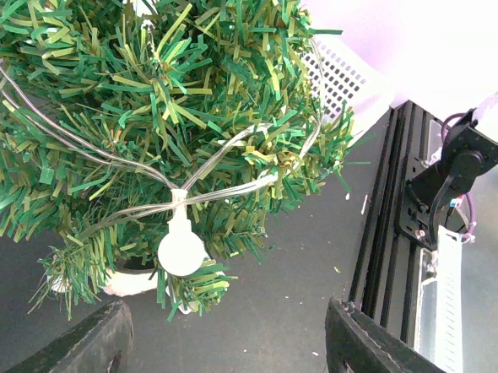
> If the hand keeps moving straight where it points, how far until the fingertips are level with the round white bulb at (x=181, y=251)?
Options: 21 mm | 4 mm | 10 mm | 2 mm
21 mm
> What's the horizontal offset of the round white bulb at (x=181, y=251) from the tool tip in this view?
left 17 mm
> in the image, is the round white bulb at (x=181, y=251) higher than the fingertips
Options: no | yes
yes
